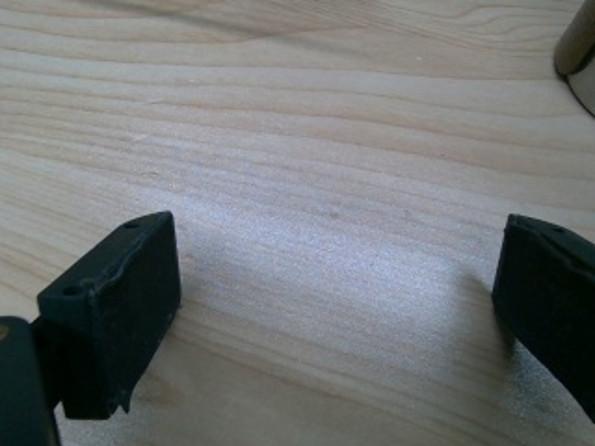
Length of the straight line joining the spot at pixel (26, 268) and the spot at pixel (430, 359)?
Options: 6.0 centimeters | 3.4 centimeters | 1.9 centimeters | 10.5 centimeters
10.5 centimeters
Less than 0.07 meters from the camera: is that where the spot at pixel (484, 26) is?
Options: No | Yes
No
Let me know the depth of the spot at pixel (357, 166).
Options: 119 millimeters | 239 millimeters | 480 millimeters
119 millimeters
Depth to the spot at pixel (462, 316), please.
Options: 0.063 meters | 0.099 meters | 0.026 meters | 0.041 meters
0.099 meters
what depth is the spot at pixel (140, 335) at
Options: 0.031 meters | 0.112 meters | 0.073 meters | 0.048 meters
0.073 meters
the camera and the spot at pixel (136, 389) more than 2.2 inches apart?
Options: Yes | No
Yes
